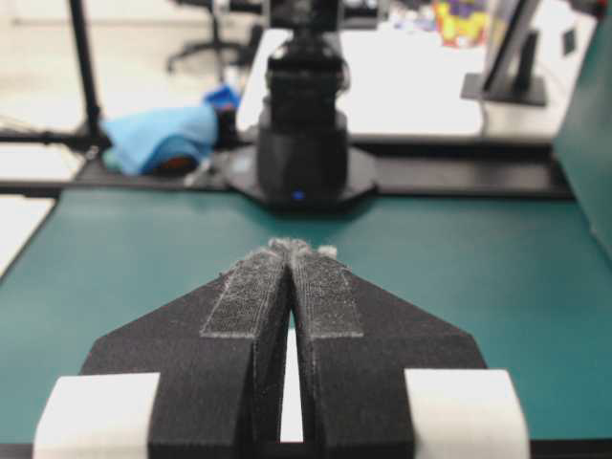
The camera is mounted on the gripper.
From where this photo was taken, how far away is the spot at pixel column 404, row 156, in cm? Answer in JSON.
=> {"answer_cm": 95.1}
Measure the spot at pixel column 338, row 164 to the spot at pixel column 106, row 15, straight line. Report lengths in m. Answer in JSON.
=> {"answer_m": 4.179}
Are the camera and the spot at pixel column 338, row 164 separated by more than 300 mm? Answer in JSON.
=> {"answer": true}
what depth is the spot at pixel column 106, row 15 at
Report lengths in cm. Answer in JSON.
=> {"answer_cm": 440.0}
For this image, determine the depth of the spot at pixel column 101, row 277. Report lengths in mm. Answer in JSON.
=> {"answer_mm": 645}
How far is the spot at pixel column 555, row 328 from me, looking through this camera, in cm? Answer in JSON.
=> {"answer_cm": 60.4}
